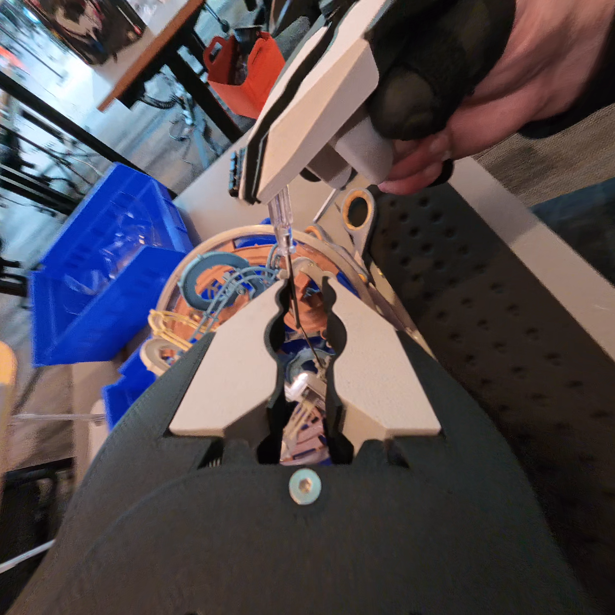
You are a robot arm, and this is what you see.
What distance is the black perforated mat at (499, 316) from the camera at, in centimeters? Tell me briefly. 21.3 cm, roughly.
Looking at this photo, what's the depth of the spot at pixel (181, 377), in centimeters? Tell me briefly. I'd say 7.6 cm.
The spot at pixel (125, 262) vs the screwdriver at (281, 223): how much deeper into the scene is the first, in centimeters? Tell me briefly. Something like 32.3 cm.
